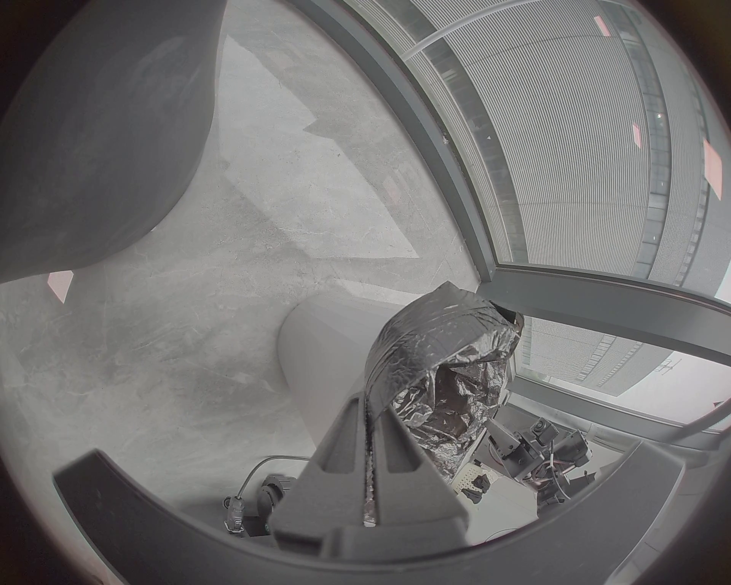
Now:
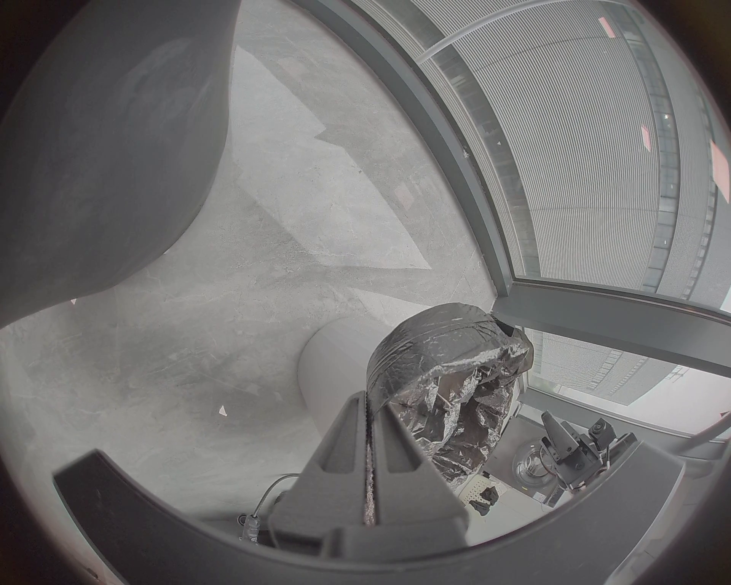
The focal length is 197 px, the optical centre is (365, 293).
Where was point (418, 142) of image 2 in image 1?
[398, 128]
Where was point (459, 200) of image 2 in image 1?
[440, 186]
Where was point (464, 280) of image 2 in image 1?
[445, 264]
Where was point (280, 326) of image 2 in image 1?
[260, 301]
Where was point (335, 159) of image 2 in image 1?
[314, 143]
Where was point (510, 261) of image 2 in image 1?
[493, 247]
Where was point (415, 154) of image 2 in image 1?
[395, 140]
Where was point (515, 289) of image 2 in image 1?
[498, 275]
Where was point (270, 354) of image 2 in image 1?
[251, 328]
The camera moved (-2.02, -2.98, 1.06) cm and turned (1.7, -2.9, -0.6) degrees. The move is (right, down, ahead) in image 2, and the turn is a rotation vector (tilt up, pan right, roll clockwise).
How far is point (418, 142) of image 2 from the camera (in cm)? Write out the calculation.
In image 1: (398, 128)
Lens distortion: too large to triangulate
Depth ≈ 36.6 cm
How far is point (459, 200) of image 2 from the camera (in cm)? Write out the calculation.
In image 1: (440, 186)
Lens distortion: too large to triangulate
Depth ≈ 46.4 cm
